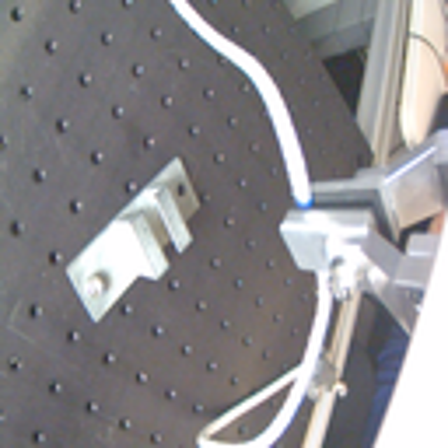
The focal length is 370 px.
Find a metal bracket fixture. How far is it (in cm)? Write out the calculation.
Location: (131, 246)
Endpoints: (81, 303), (190, 194)
Span in the image = √((190 − 81)² + (303 − 194)²) = 154 px
Actual span ≈ 8.7 cm
Distance = focal length × actual span ÷ span in the image = 370 × 8.7 ÷ 154 = 20.9 cm
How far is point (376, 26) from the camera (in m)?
0.521
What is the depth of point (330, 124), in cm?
34.8
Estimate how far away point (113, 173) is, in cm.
21.2
